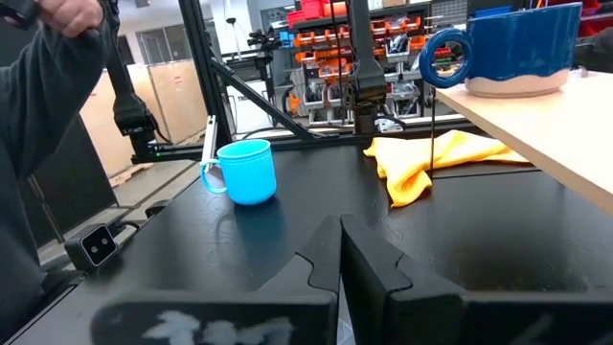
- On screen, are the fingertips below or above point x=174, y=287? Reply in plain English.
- In the photo, the fingertips are above point x=174, y=287.
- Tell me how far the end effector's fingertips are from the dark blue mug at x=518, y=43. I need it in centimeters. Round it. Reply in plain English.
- It's 33 centimeters.
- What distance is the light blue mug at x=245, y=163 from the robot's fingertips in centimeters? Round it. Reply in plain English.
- It's 39 centimeters.
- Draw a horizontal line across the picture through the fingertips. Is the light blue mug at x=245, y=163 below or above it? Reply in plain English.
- The light blue mug at x=245, y=163 appears above the fingertips in the picture.
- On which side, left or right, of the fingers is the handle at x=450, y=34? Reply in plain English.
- Right!
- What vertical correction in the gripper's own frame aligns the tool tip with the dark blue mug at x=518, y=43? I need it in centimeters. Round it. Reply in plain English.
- The up/down offset of the dark blue mug at x=518, y=43 from the tool axis, in the tool frame, is 7 centimeters up.
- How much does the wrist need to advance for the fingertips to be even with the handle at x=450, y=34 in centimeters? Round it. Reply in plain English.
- The handle at x=450, y=34 is 29 centimeters ahead.
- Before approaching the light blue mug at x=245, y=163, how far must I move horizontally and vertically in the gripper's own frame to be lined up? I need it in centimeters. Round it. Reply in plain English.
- Shift 11 centimeters to the left and 10 centimeters down.
